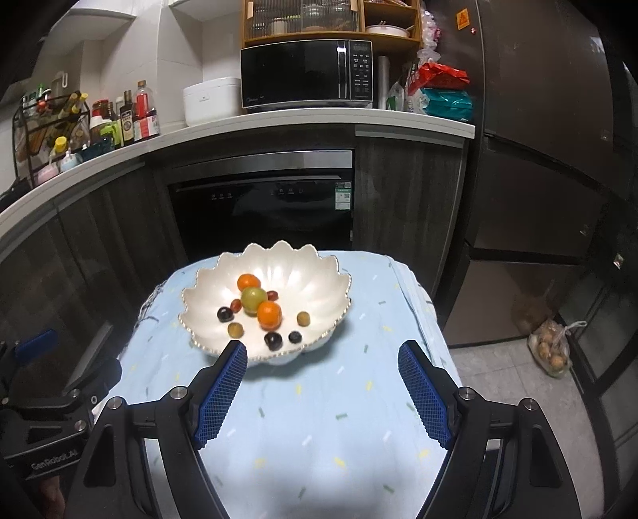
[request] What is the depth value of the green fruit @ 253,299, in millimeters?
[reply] About 386 millimeters
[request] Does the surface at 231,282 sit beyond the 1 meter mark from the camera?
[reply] No
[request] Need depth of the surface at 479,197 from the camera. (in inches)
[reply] About 21.3 inches
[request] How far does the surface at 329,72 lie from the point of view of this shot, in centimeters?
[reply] About 57.8 centimeters
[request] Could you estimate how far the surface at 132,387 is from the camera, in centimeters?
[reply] About 26.9 centimeters
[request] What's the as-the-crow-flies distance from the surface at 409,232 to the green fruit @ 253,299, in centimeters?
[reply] About 52.0 centimeters
